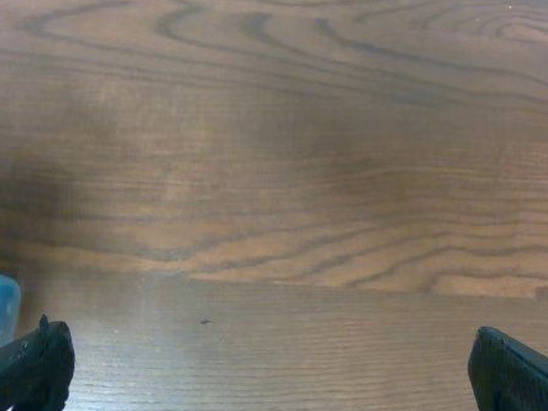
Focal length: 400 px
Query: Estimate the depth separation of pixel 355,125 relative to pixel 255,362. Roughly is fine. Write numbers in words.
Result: Sixty-nine millimetres.
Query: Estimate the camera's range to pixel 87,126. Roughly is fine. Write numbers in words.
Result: Three hundred eighty-five millimetres.
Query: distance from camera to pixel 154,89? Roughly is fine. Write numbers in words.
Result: Four hundred one millimetres.
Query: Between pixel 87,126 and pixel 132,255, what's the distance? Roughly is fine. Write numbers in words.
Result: One hundred thirty-six millimetres.
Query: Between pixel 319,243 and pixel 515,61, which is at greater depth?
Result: Pixel 515,61.
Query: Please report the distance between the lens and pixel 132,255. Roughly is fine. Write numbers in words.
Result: Three hundred fifty-five millimetres.
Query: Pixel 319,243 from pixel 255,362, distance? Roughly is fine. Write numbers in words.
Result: One hundred eighteen millimetres.
